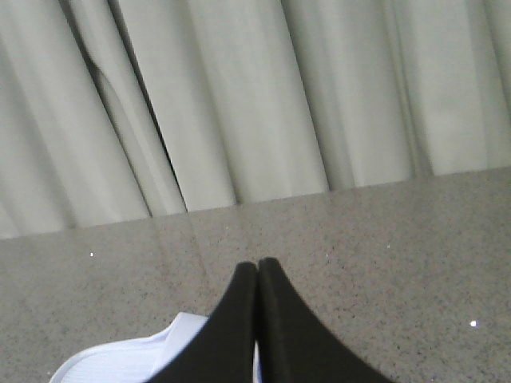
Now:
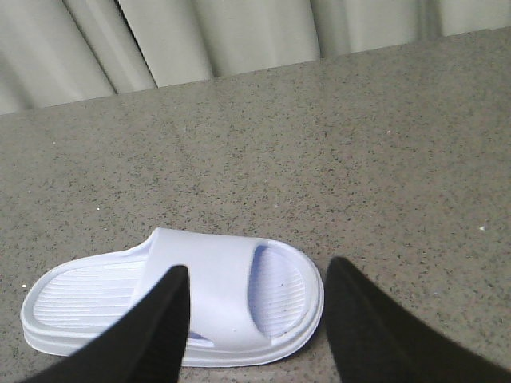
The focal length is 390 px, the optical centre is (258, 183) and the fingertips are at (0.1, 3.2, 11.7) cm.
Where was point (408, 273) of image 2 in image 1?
[407, 362]
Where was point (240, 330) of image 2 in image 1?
out of view
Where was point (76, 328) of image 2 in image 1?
out of view
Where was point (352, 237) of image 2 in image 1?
[356, 331]
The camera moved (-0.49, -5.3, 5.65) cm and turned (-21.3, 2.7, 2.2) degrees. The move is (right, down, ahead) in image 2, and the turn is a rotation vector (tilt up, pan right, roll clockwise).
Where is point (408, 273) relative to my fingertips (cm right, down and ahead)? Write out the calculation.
In image 1: (407, 362)
Lens distortion: small
With the camera's turn undone = (407, 362) rotated by (21.3, -2.7, -2.2) degrees = (378, 200)
Shift in y = 200 − 273 = -73 px
Pixels from centre = 200 − 183 = 17 px
Depth = (focal length × move down − pixels from centre × move ahead) / shift = (390 × (-5.3) − 17 × 5.65) / (-73) = (-2067 − 96.05) / (-73) = -2163.05 / (-73) = 29.6 cm
Right of the camera = (x − centre x) × depth / focal length = (408 − 258) × 29.6 / 390 = 11.4 cm
Down from the camera = (y − centre y) × depth / focal length = (273 − 183) × 29.6 / 390 = 6.8 cm
Offset = (right, down, depth) − fingertips = (11.4, 6.8, 29.6) − (0.1, 3.2, 11.7) = (11.3, 3.6, 17.9) cm
If I closed now, would that point be between the fingertips? no
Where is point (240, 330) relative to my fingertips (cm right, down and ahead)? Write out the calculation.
In image 1: out of view, so can't triangulate
Depth by eye ≈ 24.8 cm
Right of the camera = (x − centre x) × depth / focal length = (240 − 258) × 24.8 / 390 = -1.1 cm
Down from the camera = (y − centre y) × depth / focal length = (330 − 183) × 24.8 / 390 = 9.3 cm
Offset = (right, down, depth) − fingertips = (-1.1, 9.3, 24.8) − (0.1, 3.2, 11.7) = (-1.2, 6.1, 13.1) cm
If I closed now, would that point be between the fingertips? no
